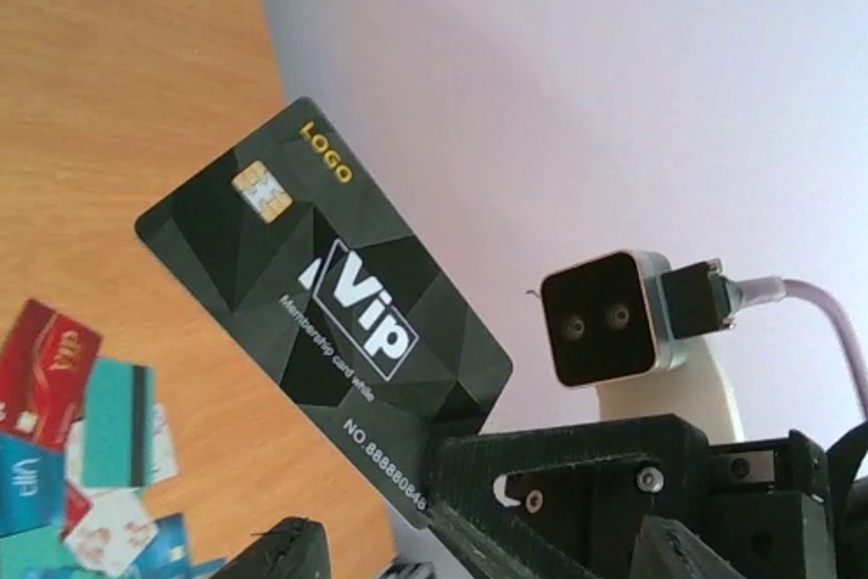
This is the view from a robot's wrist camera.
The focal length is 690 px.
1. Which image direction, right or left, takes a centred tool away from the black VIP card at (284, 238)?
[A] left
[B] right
[B] right
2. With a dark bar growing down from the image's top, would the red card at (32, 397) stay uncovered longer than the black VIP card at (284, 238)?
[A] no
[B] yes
[B] yes
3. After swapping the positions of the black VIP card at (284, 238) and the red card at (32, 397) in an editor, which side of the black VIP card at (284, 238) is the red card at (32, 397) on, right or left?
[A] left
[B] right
[B] right
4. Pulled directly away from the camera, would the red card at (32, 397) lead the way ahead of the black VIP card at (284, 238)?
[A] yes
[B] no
[A] yes
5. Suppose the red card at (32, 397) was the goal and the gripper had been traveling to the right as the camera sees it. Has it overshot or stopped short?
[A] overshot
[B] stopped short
[A] overshot
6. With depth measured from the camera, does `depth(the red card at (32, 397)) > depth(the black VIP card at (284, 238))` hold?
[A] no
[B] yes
[B] yes
